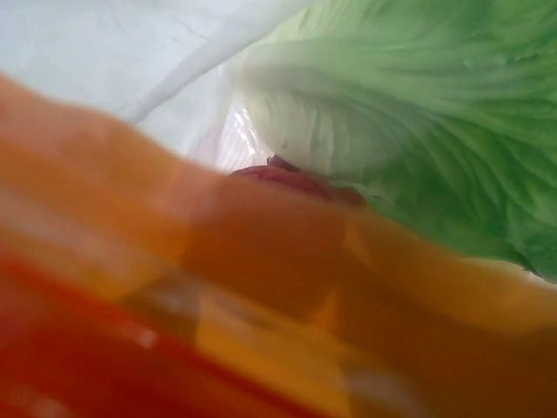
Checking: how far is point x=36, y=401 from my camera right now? 0.05 meters.
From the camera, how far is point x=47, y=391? 0.05 meters.
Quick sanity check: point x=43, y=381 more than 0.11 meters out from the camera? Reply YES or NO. NO.
